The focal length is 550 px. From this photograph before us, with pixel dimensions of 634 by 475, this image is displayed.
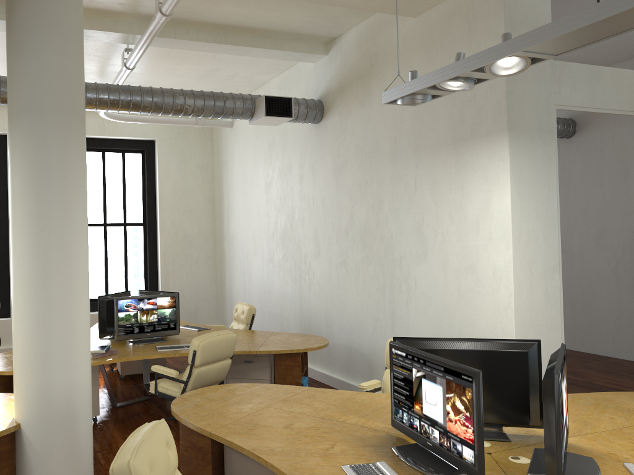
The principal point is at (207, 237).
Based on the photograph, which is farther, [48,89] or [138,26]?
[138,26]

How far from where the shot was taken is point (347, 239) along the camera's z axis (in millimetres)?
6784

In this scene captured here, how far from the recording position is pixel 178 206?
10.8 m

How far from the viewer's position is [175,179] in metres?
10.8

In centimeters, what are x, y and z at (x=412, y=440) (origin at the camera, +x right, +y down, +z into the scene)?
(117, 116, 314)

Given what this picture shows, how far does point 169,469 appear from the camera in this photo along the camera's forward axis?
2589 millimetres

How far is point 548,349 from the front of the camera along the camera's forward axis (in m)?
4.69

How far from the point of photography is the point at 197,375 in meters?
5.20

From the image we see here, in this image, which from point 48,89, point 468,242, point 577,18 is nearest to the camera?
point 577,18

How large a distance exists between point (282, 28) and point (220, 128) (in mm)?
4216

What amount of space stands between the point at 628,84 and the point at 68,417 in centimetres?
568

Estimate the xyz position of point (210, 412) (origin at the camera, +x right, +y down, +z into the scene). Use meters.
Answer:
(0.02, 1.19, 3.75)

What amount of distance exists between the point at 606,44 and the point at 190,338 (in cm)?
682

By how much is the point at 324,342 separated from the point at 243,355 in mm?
923

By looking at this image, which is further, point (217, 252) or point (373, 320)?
point (217, 252)

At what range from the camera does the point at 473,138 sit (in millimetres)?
4918

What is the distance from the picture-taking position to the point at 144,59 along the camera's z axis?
24.7ft

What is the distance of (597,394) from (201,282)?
7.61 meters

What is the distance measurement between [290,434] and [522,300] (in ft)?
8.55

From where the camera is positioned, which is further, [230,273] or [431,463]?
[230,273]

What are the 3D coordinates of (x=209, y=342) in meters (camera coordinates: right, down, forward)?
(0.02, 1.00, 5.20)

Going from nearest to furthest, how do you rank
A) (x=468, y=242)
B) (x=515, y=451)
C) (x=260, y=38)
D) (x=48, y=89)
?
(x=515, y=451) < (x=48, y=89) < (x=468, y=242) < (x=260, y=38)

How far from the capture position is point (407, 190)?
5.74 meters
